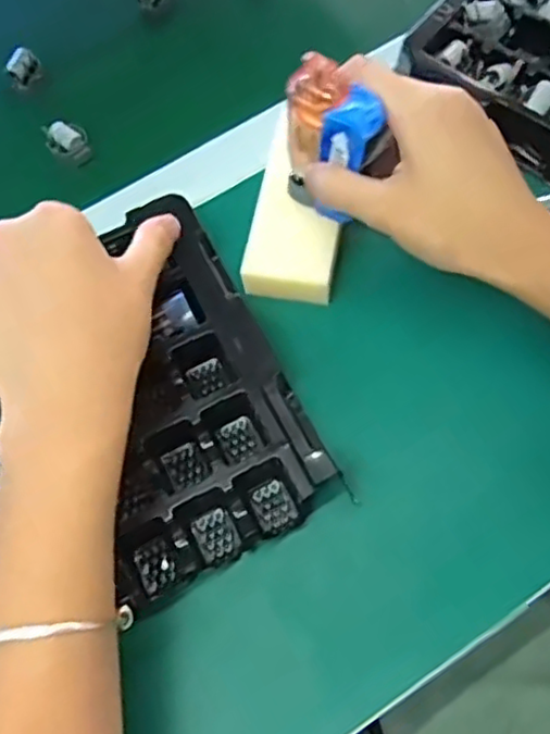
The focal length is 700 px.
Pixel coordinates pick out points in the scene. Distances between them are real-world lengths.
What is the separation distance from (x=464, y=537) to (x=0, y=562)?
229 mm

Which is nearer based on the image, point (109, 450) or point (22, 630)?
point (22, 630)

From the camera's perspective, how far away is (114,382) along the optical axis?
0.31 m

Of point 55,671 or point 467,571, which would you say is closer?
point 55,671

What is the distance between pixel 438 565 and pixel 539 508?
0.06 metres

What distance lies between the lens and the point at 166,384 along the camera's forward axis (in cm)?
38.3

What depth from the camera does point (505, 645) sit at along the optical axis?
1.509 feet

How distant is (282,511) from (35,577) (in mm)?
133

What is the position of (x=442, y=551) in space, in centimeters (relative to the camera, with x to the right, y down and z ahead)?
(8.9, 9.8, 37.5)

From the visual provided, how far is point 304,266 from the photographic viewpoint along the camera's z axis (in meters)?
0.40

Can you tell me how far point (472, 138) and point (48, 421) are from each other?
24.1 centimetres

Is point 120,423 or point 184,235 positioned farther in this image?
point 184,235

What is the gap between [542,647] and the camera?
45.8 centimetres

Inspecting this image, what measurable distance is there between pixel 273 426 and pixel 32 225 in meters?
0.15

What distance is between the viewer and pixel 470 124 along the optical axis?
34.6 cm

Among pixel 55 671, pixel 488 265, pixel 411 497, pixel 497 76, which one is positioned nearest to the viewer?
pixel 55 671

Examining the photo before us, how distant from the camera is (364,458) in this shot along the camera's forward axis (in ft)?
1.29

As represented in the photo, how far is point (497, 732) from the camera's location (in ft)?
1.46

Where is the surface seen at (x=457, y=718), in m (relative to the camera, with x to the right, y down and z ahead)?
(0.116, 0.224, 0.455)

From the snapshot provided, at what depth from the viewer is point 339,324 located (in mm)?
411

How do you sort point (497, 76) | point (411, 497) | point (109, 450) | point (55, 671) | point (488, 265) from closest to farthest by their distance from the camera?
1. point (55, 671)
2. point (109, 450)
3. point (488, 265)
4. point (411, 497)
5. point (497, 76)

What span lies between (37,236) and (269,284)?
0.13 meters

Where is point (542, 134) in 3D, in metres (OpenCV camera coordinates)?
(0.162, -0.141, 0.420)
